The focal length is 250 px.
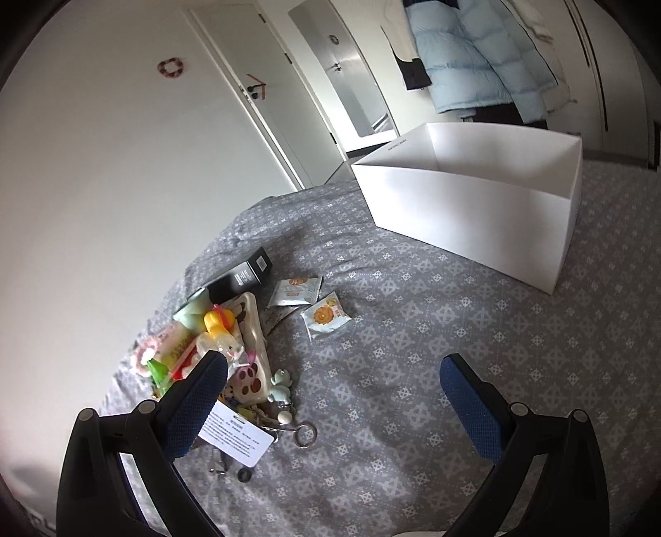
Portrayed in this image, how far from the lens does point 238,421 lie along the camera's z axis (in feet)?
0.74

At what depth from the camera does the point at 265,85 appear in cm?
145.2

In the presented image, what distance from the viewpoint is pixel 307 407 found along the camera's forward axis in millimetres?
240

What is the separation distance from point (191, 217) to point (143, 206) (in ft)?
0.95

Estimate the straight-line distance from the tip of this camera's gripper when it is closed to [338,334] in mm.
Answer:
160

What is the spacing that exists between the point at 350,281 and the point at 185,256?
116.1cm

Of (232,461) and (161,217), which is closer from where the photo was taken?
(232,461)

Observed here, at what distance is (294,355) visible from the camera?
0.30 m

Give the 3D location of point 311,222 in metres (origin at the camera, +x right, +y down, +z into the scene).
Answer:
(-0.041, -0.121, 0.534)

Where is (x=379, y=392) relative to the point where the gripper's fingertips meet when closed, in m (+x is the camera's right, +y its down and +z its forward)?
(0.043, 0.068, 0.088)

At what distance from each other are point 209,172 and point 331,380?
1.42 m

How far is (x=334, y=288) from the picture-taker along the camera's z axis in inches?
13.69

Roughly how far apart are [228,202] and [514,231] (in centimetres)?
148.5

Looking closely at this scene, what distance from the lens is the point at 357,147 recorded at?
2.22 m

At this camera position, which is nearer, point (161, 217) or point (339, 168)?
point (161, 217)

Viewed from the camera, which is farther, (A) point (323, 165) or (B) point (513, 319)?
(A) point (323, 165)

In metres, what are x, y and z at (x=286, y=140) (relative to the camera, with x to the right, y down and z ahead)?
(-0.336, -1.035, 1.688)

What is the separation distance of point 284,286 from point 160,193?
113.2 cm

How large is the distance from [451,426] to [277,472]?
0.562ft

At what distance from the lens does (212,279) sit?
0.38 m

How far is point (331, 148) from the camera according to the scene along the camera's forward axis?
2164mm

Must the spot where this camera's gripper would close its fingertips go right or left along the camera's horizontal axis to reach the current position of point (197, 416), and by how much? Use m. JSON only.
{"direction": "left", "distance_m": 0.050}

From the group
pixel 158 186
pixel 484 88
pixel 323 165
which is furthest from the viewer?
pixel 323 165

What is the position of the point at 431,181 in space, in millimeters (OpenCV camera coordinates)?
(105, -103, 239)

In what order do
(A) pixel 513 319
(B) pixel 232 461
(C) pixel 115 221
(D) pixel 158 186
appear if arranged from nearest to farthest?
(A) pixel 513 319 → (B) pixel 232 461 → (C) pixel 115 221 → (D) pixel 158 186

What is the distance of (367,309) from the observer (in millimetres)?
295

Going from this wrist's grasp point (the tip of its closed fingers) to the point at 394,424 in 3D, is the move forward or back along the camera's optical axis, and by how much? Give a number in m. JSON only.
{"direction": "forward", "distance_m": 0.058}
